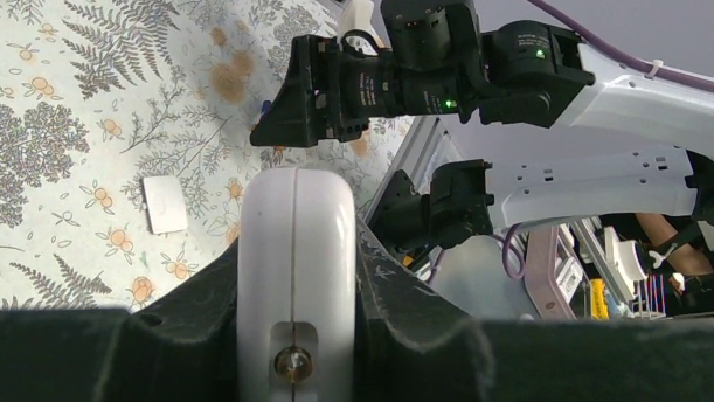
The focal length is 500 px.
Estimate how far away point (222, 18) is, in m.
0.562
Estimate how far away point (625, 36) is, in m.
0.720
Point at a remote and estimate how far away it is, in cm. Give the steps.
Pixel: (165, 205)
Edge pixels: (161, 177), (169, 231)
Apparent size = √((169 - 161)² + (231 - 177)²) = 55 px
Physical size ≈ 4.8 cm
Distance = focal length · physical size / apparent size = 500 · 4.8 / 55 = 43.6 cm
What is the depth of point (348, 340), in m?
0.071
